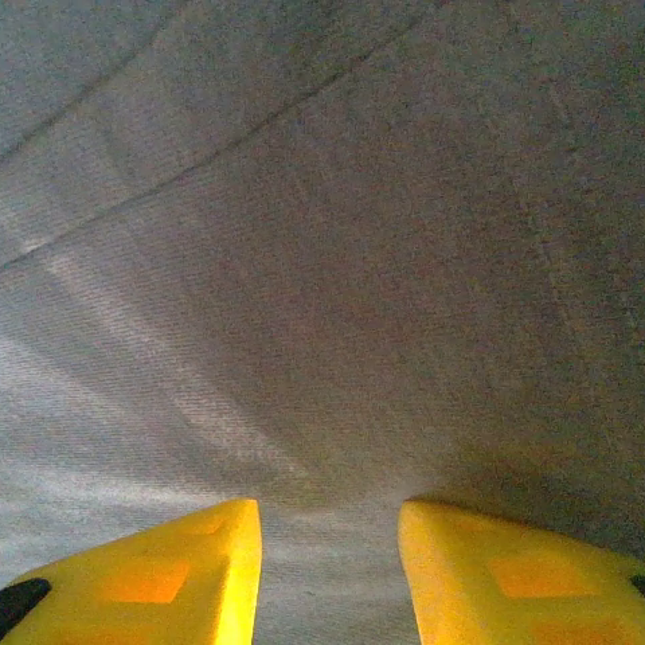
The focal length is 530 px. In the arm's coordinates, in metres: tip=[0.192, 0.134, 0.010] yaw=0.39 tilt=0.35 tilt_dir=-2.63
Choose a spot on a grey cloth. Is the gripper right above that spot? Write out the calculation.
Grey cloth: at (333, 261)
Spot straight below the gripper: (342, 513)
Error right in the image: about 0.000 m
Error up in the image: about 0.049 m
Image right, in the arm's axes = (cos(yaw), sin(yaw)) = (cos(0.39), sin(0.39)) = (0.925, 0.380)
Image up, in the arm's axes = (-sin(yaw), cos(yaw)) = (-0.380, 0.925)
Move = error right * image right + error up * image up = 0.000 * (0.925, 0.380) + 0.049 * (-0.380, 0.925) = (-0.019, 0.045) m
Goal = tip + move = (0.192, 0.134) + (-0.019, 0.045) = (0.173, 0.179) m
Length of the move = sqrt((-0.019)^2 + 0.045^2) = 0.049 m
Lined up (within 0.02 m)? 0.049 >= 0.02, so no
